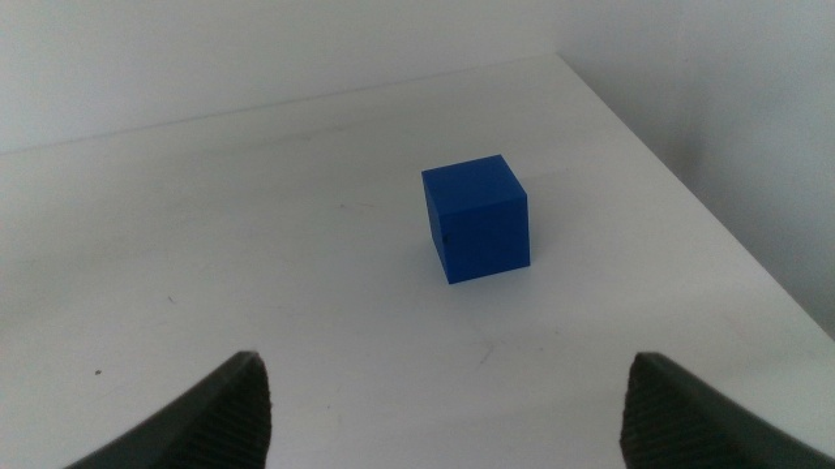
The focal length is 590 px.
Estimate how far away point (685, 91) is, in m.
0.64
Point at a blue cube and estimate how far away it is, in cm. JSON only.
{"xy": [476, 197], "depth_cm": 32.7}
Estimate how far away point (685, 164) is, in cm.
66.7
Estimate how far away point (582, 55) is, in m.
0.63
